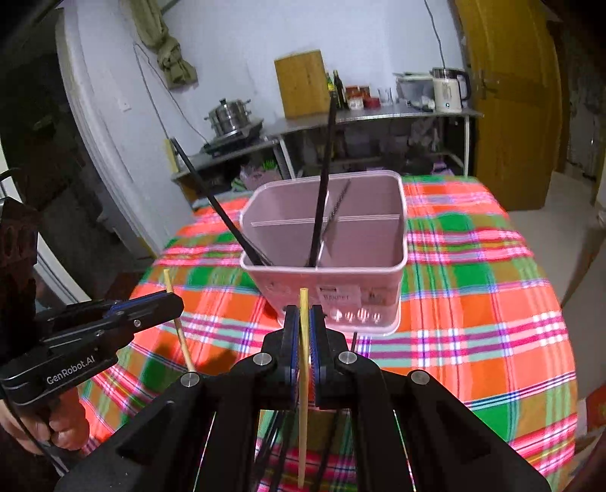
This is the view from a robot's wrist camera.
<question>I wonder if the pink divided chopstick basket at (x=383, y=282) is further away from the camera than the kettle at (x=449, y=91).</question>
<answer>No</answer>
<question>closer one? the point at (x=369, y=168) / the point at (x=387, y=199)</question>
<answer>The point at (x=387, y=199)</answer>
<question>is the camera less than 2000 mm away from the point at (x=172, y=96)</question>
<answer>Yes</answer>
